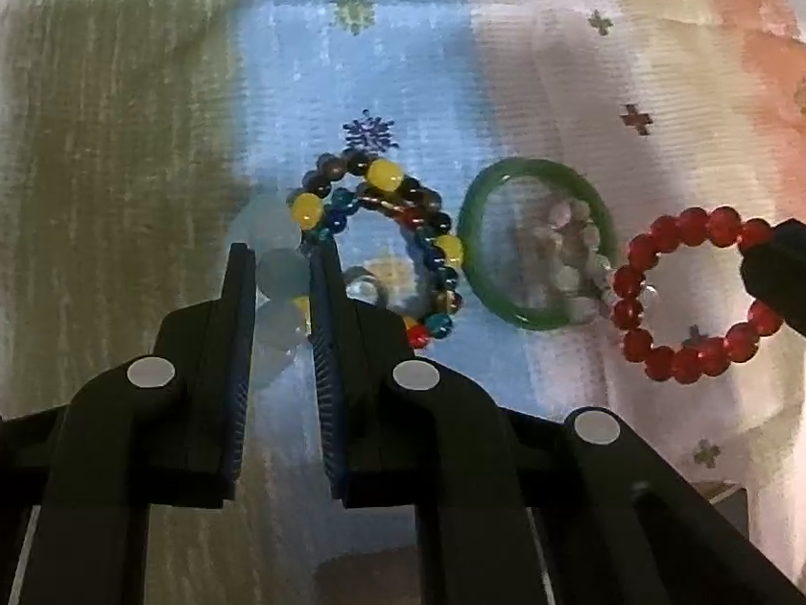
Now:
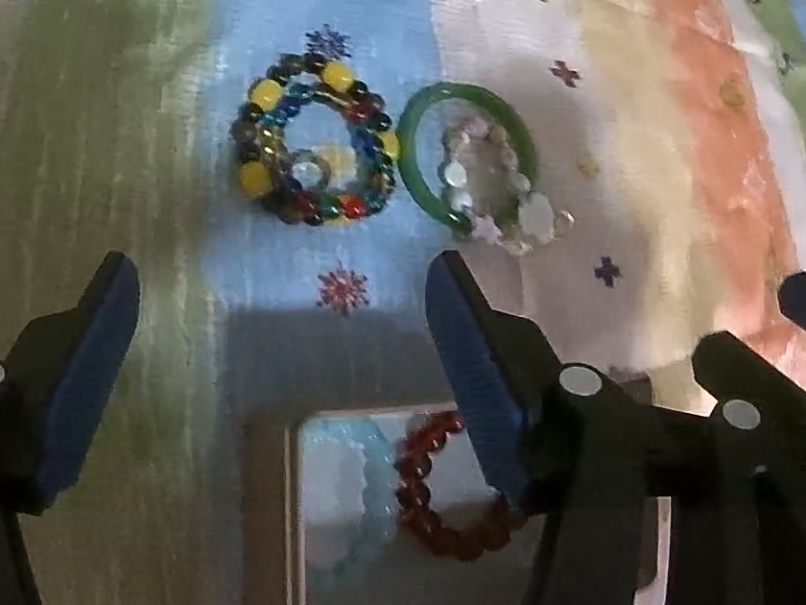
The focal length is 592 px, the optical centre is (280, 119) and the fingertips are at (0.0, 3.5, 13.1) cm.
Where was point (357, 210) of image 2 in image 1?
[421, 339]
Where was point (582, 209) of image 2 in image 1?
[668, 281]
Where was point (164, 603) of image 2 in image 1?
out of view
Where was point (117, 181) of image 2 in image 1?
[148, 342]
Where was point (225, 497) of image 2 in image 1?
out of view
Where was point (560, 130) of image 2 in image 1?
[638, 191]
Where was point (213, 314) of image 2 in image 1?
[272, 471]
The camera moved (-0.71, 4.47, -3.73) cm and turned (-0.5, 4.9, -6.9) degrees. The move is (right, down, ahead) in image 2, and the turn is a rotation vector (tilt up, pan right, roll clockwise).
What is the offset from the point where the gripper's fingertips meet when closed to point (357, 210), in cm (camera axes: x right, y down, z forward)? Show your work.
Match in image 1: (421, 339)
Lens distortion: too large to triangulate
Depth by eye ≈ 25.2 cm
Right of the camera = (x - centre x) * depth / focal length = (357 - 280) * 25.2 / 592 = 3.3 cm
Down from the camera = (y - centre y) * depth / focal length = (210 - 119) * 25.2 / 592 = 3.9 cm
From the fingertips = (right, down, depth) - fingertips = (3.3, 3.9, 25.2) - (0.0, 3.5, 13.1) = (3.3, 0.4, 12.1) cm
If I closed now, would that point be between the fingertips? no
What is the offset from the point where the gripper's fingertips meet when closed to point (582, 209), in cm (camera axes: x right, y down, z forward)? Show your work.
Match in image 1: (668, 281)
Lens distortion: too large to triangulate
Depth by eye ≈ 27.6 cm
Right of the camera ≈ 15.7 cm
Down from the camera ≈ 4.7 cm
From the fingertips = (right, down, depth) - fingertips = (15.7, 4.7, 27.6) - (0.0, 3.5, 13.1) = (15.7, 1.2, 14.5) cm
If I closed now, would that point be between the fingertips? no
